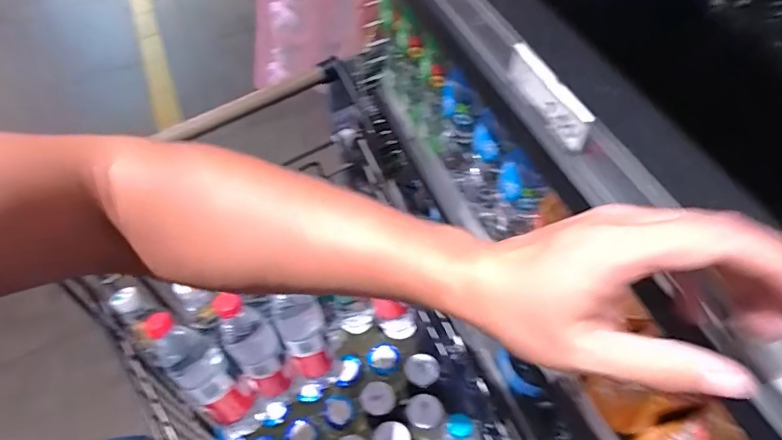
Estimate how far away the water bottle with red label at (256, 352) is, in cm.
67.6
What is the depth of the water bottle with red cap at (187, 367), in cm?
65.5
